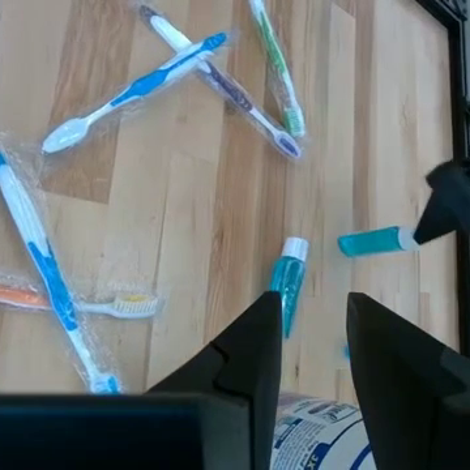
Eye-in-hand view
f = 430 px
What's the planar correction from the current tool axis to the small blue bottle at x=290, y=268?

Right: 4 millimetres and down: 105 millimetres

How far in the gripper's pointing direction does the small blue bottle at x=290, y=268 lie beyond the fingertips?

Roughly 252 millimetres

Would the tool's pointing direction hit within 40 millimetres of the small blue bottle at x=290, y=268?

No

